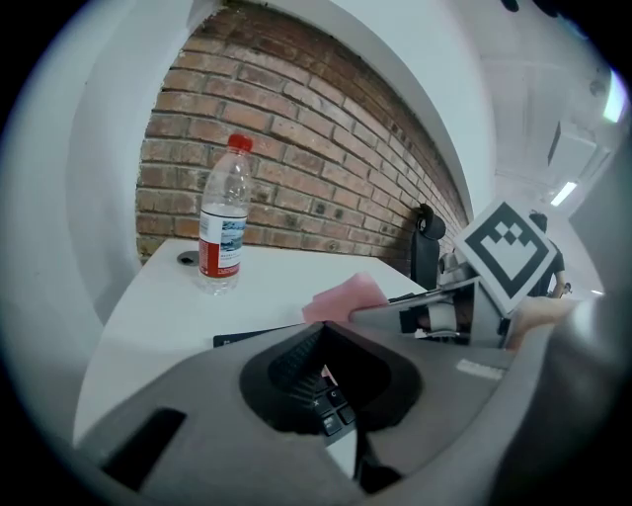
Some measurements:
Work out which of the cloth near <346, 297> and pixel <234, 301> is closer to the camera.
the cloth near <346, 297>
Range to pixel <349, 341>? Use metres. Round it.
0.08 metres
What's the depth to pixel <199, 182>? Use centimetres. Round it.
28 centimetres
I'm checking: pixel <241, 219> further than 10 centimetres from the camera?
yes
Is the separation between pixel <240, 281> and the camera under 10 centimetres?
no
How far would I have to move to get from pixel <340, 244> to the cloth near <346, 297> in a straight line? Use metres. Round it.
0.41 metres
